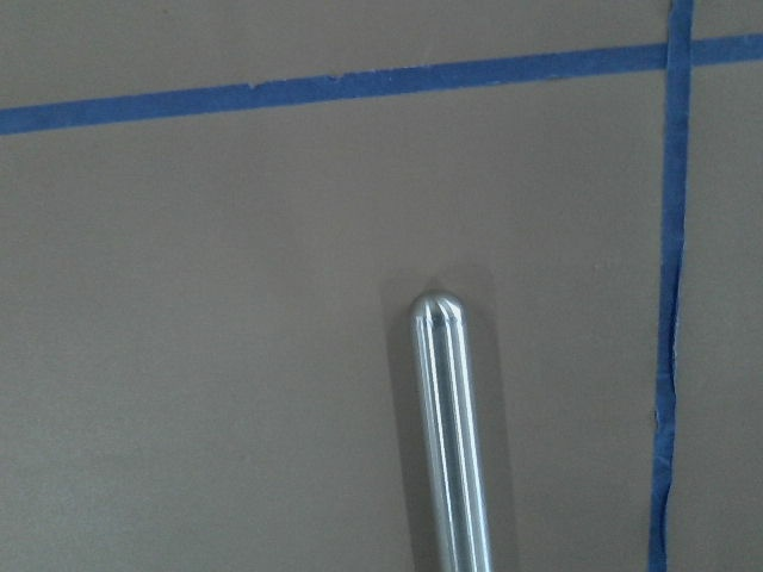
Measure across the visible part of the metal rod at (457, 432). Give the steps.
Actual span ≈ 2.2 cm
Edges: (426, 436), (475, 430)
Span in the image = √((475 - 426)² + (436 - 430)²) = 49 px
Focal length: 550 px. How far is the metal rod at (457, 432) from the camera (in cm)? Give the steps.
Depth = focal length × actual span / span in the image = 550 × 2.2 / 49 = 24.7 cm
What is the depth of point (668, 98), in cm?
21.7
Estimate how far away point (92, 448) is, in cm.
25.7
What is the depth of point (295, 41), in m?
0.210
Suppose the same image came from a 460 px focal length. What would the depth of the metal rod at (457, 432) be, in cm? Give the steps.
Depth = focal length × actual span / span in the image = 460 × 2.2 / 49 = 20.7 cm
